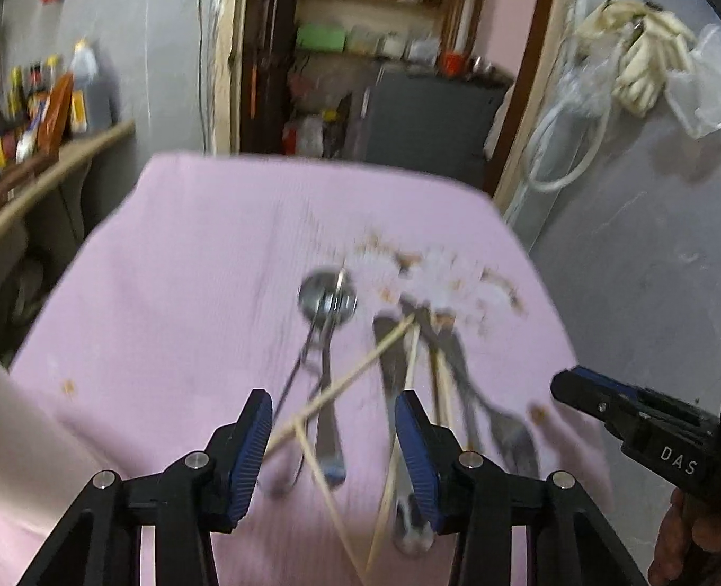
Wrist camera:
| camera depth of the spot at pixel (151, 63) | 470 millimetres. |
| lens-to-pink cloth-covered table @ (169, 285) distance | 229 millimetres. |
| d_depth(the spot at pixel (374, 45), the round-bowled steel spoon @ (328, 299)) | 1195 millimetres. |
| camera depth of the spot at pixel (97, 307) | 198 millimetres. |
